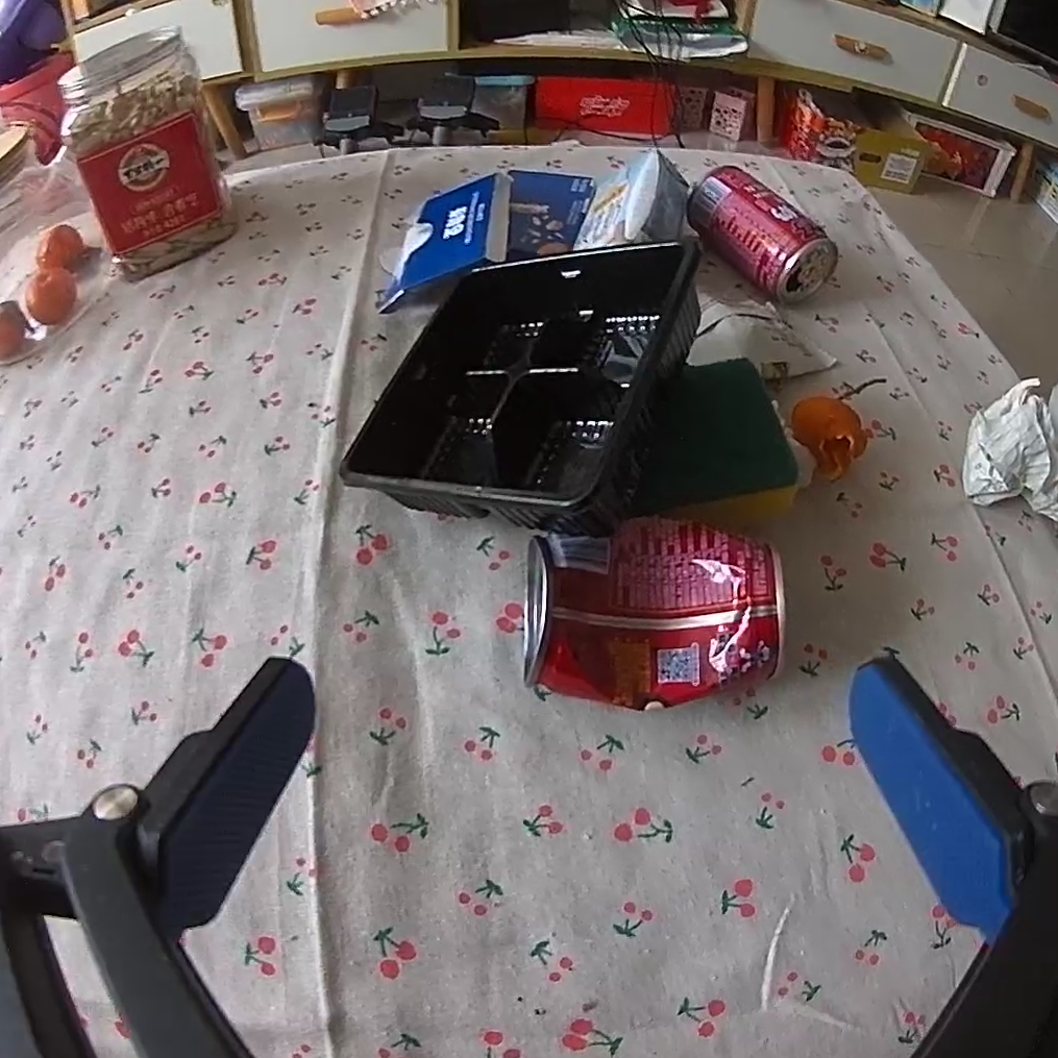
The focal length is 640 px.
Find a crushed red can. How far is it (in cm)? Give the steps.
Position in the image: (667, 612)
Opposite edges: (526, 610), (783, 617)
Size in pixels = √((783 - 526)² + (617 - 610)²) = 257 px
Real size ≈ 7.9 cm
Depth = focal length · real size / size in pixels = 640 · 7.9 / 257 = 19.7 cm
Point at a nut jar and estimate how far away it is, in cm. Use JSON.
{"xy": [134, 123], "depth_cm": 25.8}
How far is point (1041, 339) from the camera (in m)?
0.912
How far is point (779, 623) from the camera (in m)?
0.189
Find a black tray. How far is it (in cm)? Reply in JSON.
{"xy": [516, 410], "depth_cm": 22.1}
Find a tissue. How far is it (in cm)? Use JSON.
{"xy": [1014, 457], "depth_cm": 22.9}
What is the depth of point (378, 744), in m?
0.195
